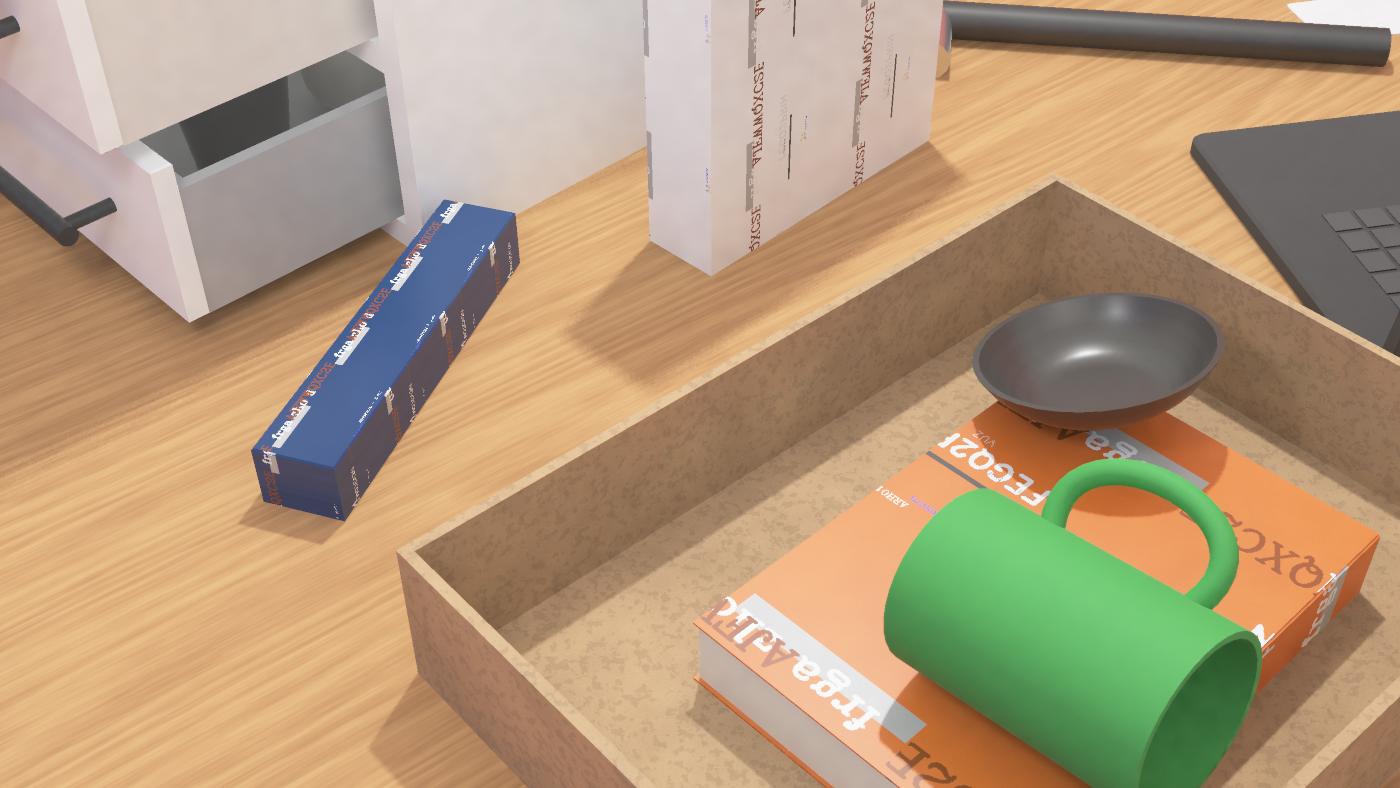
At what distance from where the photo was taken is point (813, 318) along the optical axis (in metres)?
0.769

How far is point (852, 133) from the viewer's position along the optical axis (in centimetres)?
95.2

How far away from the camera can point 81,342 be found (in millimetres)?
877

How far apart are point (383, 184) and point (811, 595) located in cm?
36.9

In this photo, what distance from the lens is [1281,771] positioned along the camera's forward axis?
2.188 feet

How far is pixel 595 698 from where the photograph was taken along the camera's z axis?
69.6 centimetres

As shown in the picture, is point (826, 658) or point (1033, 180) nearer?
point (826, 658)

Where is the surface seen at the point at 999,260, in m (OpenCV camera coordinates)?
(0.152, -0.068, 0.855)

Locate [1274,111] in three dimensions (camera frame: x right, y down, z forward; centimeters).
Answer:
(35.6, -17.5, 104.1)

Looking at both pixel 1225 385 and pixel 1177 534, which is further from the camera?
pixel 1225 385

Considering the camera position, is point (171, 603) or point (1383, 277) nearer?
point (171, 603)

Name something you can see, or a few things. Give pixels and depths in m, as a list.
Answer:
- mug (1079, 632): 0.573 m
- box (386, 362): 0.810 m

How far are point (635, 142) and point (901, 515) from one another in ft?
1.212

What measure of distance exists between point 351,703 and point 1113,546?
1.070ft

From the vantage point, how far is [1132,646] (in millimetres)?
563

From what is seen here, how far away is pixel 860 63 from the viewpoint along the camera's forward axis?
925 mm

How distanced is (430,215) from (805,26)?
0.226 metres

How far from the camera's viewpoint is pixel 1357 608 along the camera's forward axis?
0.731 m
